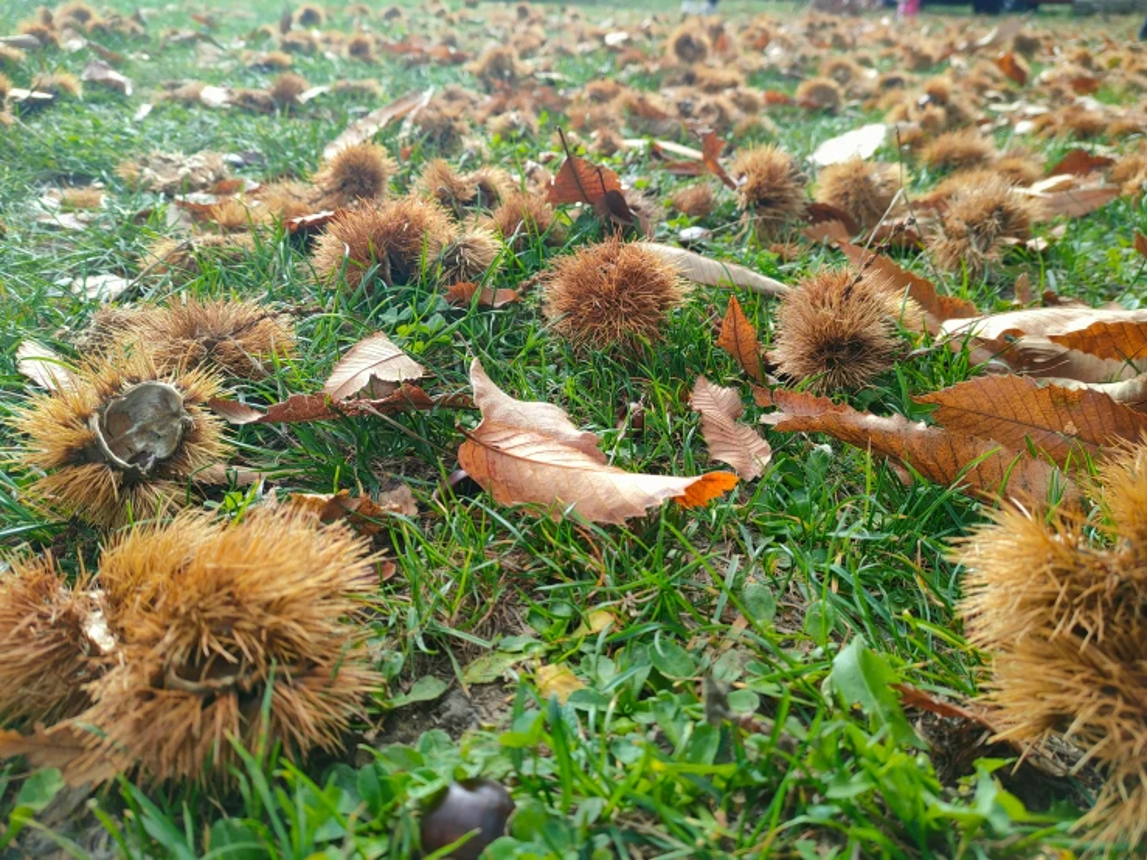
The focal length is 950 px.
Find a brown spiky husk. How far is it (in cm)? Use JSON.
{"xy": [235, 643], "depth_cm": 23.5}
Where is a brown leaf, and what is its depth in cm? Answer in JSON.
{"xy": [921, 447], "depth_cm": 33.4}
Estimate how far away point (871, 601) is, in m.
0.301
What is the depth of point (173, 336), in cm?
37.7
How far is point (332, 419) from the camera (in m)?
0.364
